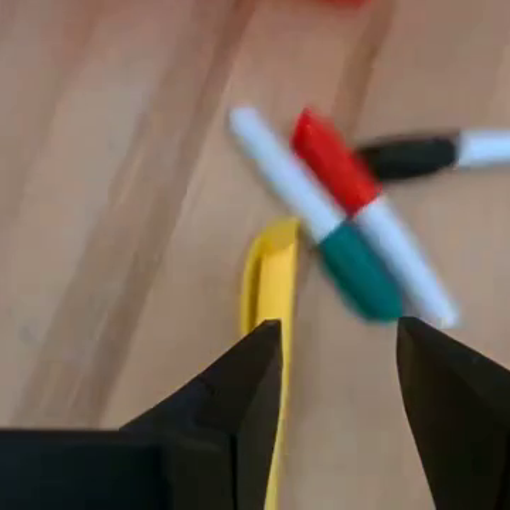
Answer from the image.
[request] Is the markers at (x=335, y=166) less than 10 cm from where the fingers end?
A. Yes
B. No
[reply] A
